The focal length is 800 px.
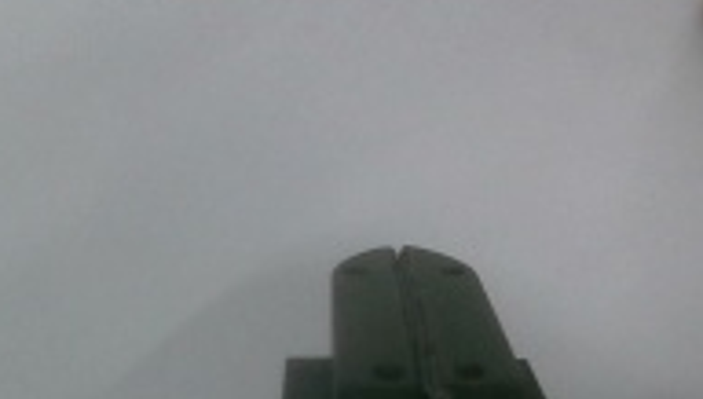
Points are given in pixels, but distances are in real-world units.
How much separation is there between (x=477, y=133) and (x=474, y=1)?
2.8 cm

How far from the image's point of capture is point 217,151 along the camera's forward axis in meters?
0.13

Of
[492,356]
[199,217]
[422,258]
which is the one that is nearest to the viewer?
[492,356]

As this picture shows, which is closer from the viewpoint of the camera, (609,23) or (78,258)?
(78,258)

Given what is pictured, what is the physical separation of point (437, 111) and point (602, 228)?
3.3 cm

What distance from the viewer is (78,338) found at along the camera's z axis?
0.12 meters

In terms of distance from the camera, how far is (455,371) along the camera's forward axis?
0.250 ft

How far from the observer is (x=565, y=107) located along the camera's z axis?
0.14 meters

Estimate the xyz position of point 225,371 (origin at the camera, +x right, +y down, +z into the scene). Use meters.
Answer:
(-0.018, 0.025, 0.112)

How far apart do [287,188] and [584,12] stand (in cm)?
6.3

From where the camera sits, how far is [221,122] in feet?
0.44

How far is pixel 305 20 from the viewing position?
0.14 meters

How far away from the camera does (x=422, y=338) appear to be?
83mm

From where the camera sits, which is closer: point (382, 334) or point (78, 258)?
point (382, 334)

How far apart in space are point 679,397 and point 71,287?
0.09 metres

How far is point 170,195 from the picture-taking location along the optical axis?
12.7 cm

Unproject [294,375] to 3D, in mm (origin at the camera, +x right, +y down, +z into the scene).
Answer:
(-6, 19, 86)

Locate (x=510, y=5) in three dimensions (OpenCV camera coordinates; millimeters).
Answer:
(28, -34, 147)

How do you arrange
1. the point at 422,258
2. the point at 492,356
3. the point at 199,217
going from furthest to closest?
the point at 199,217 → the point at 422,258 → the point at 492,356

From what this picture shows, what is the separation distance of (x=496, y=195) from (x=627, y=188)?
0.068ft

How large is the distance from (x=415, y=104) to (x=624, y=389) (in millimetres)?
56

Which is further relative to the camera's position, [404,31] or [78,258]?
[404,31]

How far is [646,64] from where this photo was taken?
0.14m
